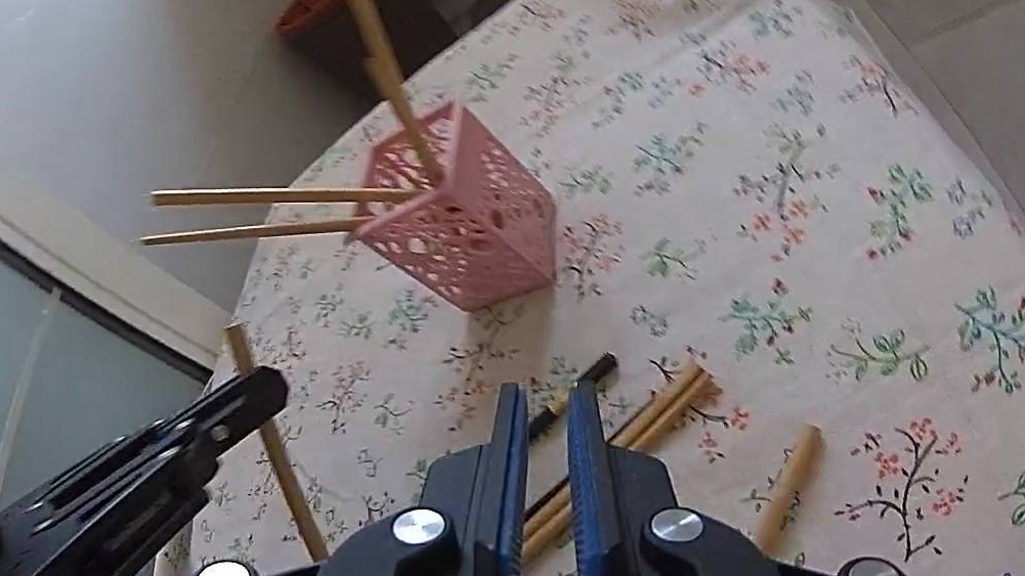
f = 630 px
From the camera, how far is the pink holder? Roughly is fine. 34 centimeters.
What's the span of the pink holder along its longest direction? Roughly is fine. 13 centimeters.
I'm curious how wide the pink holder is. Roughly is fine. 9 centimeters.
